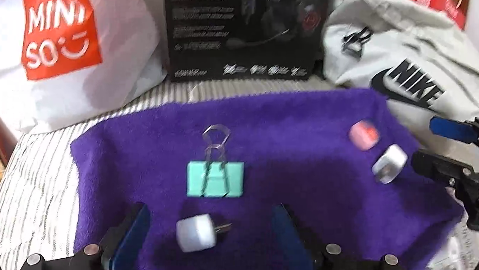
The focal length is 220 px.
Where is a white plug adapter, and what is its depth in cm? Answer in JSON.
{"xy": [196, 233], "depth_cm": 12.6}
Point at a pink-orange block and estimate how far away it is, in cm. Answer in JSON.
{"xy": [363, 134], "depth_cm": 19.5}
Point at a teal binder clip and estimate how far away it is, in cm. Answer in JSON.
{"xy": [215, 178], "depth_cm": 16.3}
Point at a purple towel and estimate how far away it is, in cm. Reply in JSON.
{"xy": [285, 134], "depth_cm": 21.1}
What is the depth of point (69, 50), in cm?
13.9
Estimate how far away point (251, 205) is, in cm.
16.2
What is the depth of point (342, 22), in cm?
23.2
